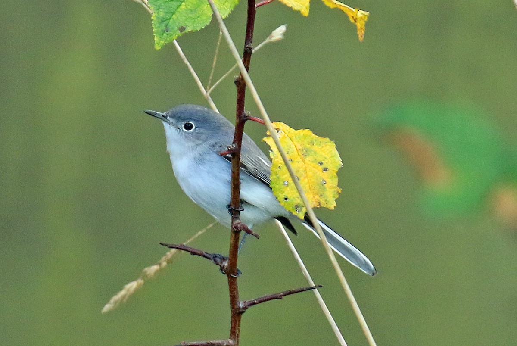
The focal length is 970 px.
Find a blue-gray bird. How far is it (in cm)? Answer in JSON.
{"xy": [215, 174], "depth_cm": 42.2}
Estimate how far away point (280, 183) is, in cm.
29.1
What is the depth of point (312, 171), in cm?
29.6
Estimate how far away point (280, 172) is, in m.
0.29
